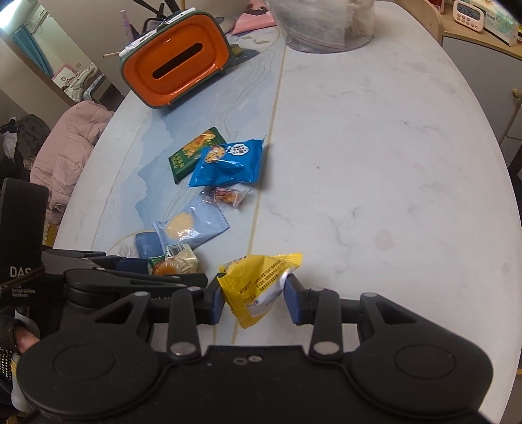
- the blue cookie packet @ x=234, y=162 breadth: 4.7 cm
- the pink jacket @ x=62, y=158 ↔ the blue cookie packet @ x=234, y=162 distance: 92.8 cm
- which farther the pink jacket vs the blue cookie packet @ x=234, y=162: The pink jacket
